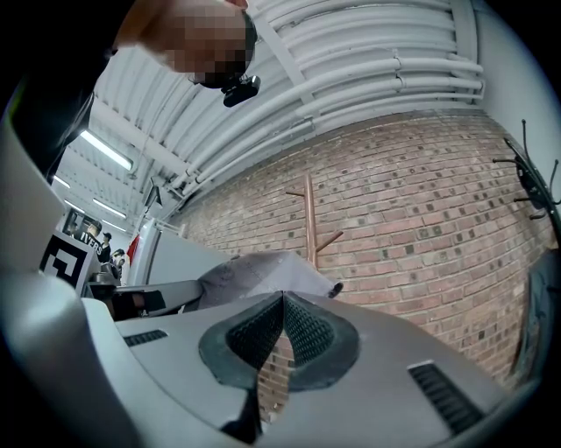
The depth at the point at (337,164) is 80.9 cm.
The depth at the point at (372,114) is 80.4 cm.
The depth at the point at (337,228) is 64.2 cm.
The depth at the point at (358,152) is 76.0 cm.
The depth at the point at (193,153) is 154.7 cm.
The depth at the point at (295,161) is 103.8 cm.
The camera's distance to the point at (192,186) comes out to 156.5 cm.
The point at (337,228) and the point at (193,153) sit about 207.6 cm from each other.
